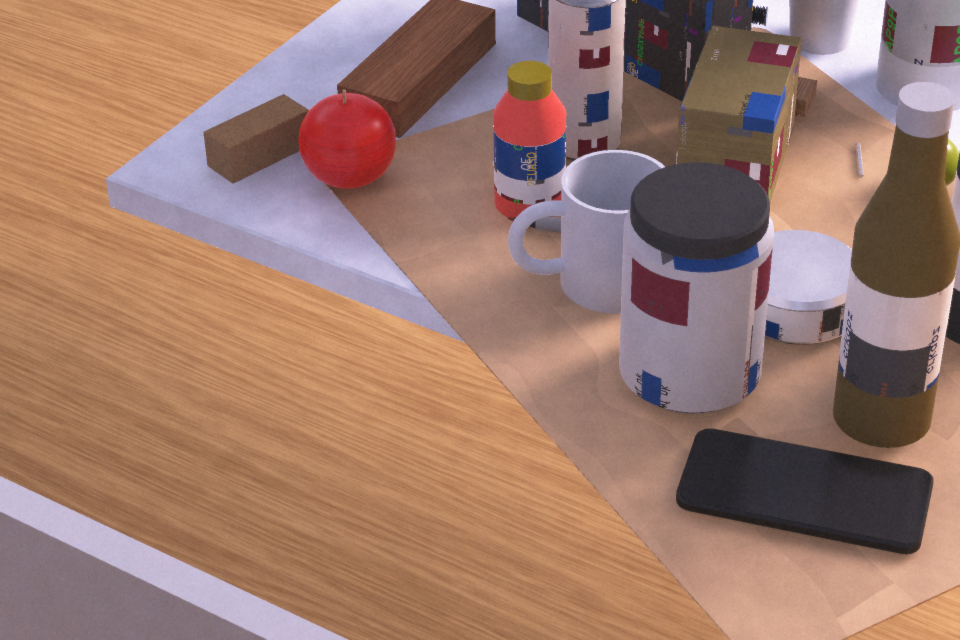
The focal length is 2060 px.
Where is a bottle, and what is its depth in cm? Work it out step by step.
Location: (528, 140)
Edges: (493, 139), (565, 139)
Size in the image = 565 - 493 = 72 px
Real size ≈ 4.9 cm
Distance = focal length · real size / size in the image = 2060 · 4.9 / 72 = 140.2 cm
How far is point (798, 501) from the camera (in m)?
1.20
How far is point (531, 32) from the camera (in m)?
1.63
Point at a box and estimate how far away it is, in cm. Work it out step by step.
Location: (255, 138)
Edges: (207, 163), (305, 115)
Size in the image = √((305 - 207)² + (163 - 115)²) = 109 px
Real size ≈ 7.9 cm
Distance = focal length · real size / size in the image = 2060 · 7.9 / 109 = 149.3 cm
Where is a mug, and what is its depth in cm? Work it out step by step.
Location: (588, 226)
Edges: (561, 284), (601, 151)
Size in the image = √((601 - 561)² + (284 - 151)²) = 139 px
Real size ≈ 9.1 cm
Distance = focal length · real size / size in the image = 2060 · 9.1 / 139 = 134.9 cm
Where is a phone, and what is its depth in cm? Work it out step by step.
Location: (806, 490)
Edges: (685, 465), (926, 514)
Size in the image = √((926 - 685)² + (514 - 465)²) = 246 px
Real size ≈ 14.2 cm
Distance = focal length · real size / size in the image = 2060 · 14.2 / 246 = 118.9 cm
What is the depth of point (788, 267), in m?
1.32
